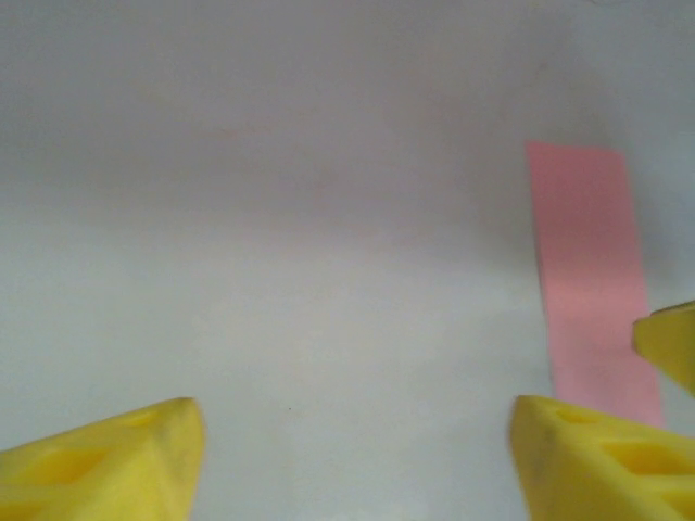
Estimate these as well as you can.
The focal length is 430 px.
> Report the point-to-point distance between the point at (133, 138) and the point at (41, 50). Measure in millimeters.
48 millimetres.
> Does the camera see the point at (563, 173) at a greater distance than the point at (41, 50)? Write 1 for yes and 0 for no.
1
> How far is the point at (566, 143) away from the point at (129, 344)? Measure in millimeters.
299 millimetres.
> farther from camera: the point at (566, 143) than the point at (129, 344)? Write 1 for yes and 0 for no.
1
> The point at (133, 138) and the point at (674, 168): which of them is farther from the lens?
The point at (674, 168).
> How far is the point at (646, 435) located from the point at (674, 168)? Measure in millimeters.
376 millimetres.
